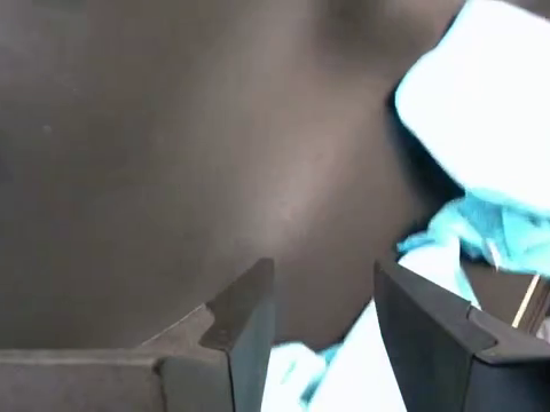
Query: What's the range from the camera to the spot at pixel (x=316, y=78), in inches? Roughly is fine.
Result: In this image, the depth of the spot at pixel (x=316, y=78) is roughly 12 in.
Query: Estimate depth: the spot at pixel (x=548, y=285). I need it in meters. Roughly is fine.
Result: Seen from the camera, the spot at pixel (x=548, y=285) lies at a depth of 0.31 m.
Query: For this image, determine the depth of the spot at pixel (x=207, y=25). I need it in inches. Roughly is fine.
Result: From the viewpoint of this photo, the spot at pixel (x=207, y=25) is 11 in away.
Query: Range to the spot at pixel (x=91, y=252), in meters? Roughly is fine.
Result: From the viewpoint of this photo, the spot at pixel (x=91, y=252) is 0.27 m away.
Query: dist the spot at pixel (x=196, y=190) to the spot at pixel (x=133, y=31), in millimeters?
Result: The vector from the spot at pixel (x=196, y=190) to the spot at pixel (x=133, y=31) has a length of 127 mm.
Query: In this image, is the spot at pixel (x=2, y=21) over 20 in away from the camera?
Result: No
